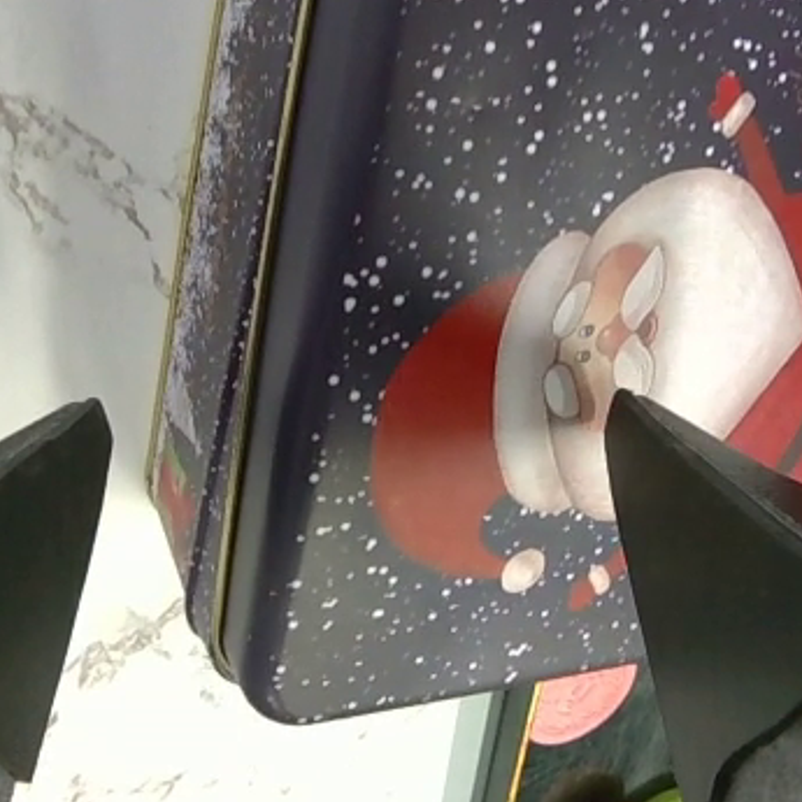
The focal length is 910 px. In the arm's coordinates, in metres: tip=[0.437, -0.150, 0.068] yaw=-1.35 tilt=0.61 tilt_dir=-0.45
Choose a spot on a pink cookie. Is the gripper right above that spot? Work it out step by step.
Pink cookie: at (593, 703)
Going straight down, the gripper lands at: (352, 416)
Gap right in the image ≈ 0.106 m
Gap up in the image ≈ -0.165 m
Image right, in the arm's axes = (cos(yaw), sin(yaw)) = (cos(-1.35), sin(-1.35)) = (0.219, -0.976)
Image up, in the arm's axes = (-sin(yaw), cos(yaw)) = (0.976, 0.219)
Move = gap right × image right + gap up × image up = 0.106 × (0.219, -0.976) + (-0.165) × (0.976, 0.219) = (-0.138, -0.140) m
New position = tip + move = (0.437, -0.150) + (-0.138, -0.140) = (0.299, -0.290) m
Distance to move = √((-0.138)² + (-0.140)²) = 0.197 m
Lined up (within 0.02 m)? 0.197 ≥ 0.02, so no
